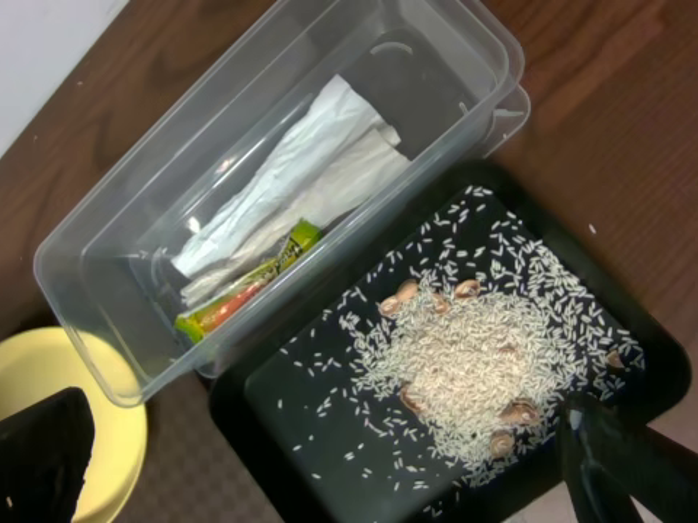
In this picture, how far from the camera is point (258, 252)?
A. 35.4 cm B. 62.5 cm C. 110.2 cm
A. 35.4 cm
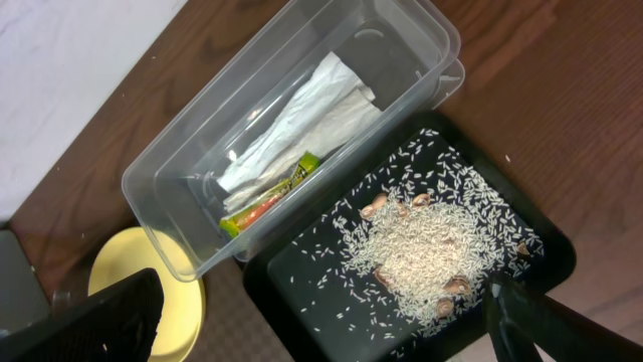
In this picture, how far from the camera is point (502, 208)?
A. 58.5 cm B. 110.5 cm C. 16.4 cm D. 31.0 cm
D. 31.0 cm
